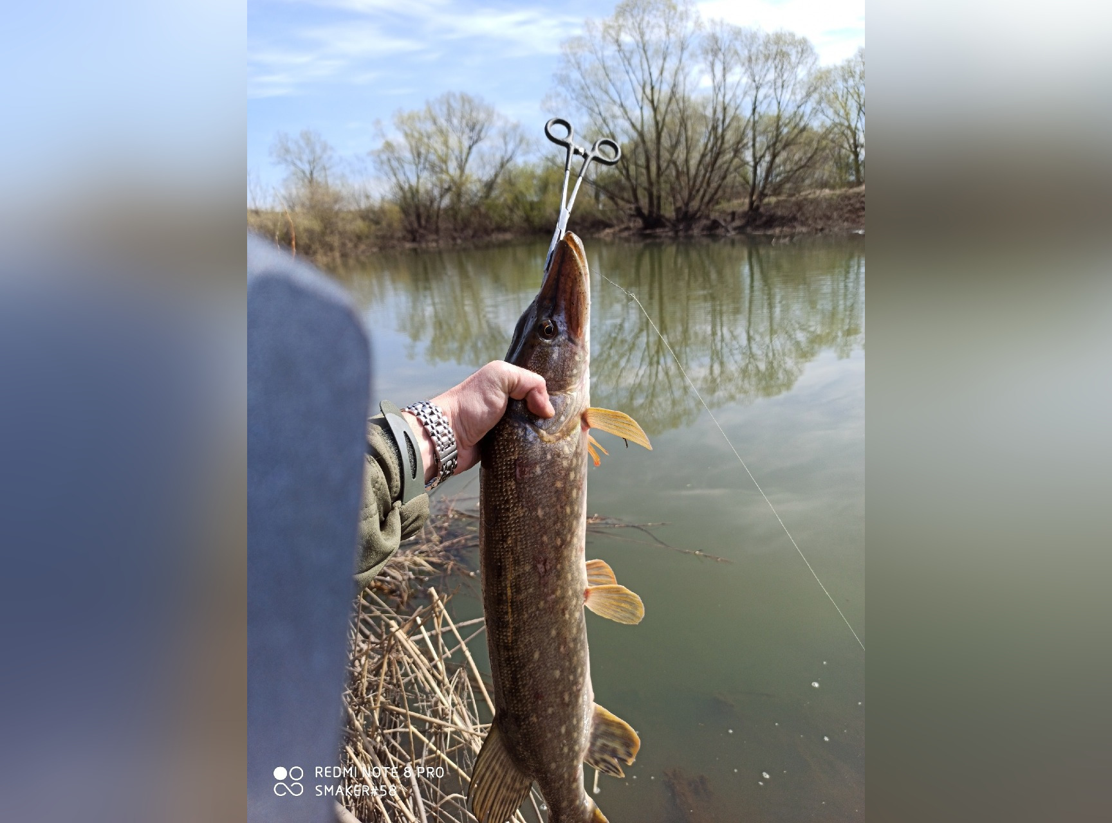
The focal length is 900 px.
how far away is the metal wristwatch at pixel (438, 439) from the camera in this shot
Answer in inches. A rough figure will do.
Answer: 29 in
